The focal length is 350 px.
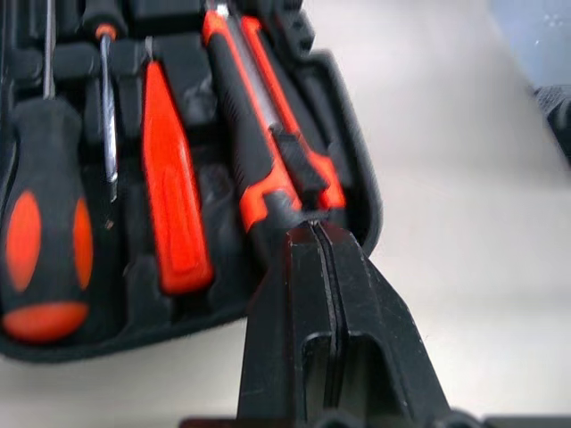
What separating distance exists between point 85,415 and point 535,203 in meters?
0.20

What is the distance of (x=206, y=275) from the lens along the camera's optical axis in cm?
11.7

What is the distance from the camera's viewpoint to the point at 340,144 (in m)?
0.14

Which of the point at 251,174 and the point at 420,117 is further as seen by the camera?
the point at 420,117

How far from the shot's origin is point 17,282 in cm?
10.6

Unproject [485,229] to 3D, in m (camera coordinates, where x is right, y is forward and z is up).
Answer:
(0.089, 0.155, -0.006)

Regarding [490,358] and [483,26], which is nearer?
[490,358]

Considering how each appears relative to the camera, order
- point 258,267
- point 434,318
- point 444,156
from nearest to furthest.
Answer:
point 258,267
point 434,318
point 444,156

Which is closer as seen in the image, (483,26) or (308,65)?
(308,65)

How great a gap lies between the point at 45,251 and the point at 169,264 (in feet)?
0.13

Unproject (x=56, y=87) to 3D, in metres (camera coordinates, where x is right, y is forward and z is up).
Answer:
(-0.097, 0.148, 0.055)

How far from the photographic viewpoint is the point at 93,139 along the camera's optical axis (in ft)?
0.47

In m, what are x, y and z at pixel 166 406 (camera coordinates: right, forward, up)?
(-0.040, 0.118, -0.064)

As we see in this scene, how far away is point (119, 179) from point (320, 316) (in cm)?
11.0

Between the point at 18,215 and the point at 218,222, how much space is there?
6.4cm

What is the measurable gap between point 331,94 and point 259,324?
0.381 ft

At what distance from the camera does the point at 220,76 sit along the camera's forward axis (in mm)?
152

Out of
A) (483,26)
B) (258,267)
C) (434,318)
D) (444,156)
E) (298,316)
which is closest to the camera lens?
(298,316)

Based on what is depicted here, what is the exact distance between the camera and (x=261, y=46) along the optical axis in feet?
0.53

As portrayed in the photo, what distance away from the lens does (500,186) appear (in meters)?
0.17

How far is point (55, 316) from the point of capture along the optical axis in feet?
0.35

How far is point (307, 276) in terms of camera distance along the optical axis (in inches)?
2.66
